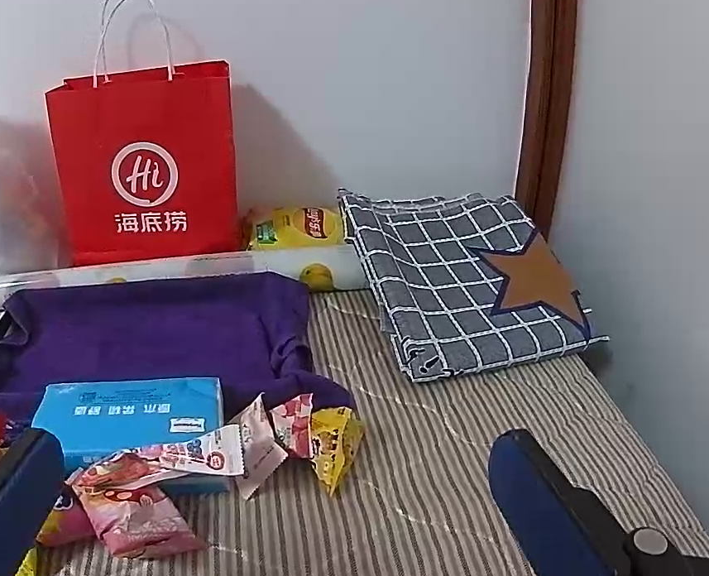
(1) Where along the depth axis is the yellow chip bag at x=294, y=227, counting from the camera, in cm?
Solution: Roughly 70.1 cm
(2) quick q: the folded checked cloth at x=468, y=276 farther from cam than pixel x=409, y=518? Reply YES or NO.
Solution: YES
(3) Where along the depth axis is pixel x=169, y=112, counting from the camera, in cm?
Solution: Roughly 53.2 cm
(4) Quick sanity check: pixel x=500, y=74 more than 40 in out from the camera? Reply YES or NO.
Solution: NO
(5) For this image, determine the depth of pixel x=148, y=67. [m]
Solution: Roughly 0.598 m
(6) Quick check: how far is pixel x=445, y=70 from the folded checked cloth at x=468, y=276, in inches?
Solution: Roughly 12.3 in
